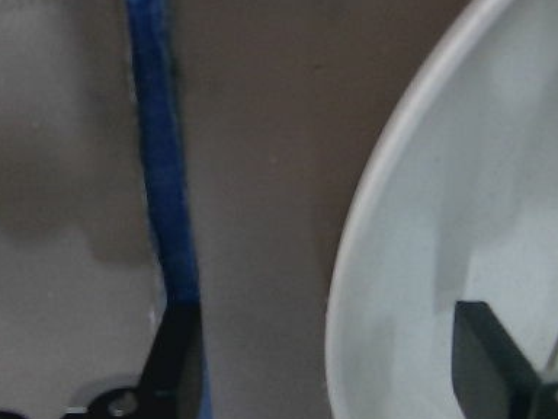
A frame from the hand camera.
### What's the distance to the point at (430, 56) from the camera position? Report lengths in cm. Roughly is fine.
13 cm

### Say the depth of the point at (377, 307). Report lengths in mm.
150 mm

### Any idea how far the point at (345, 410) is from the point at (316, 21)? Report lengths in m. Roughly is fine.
0.08 m

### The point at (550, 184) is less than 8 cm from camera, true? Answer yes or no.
no

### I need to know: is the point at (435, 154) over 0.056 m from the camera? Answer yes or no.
yes

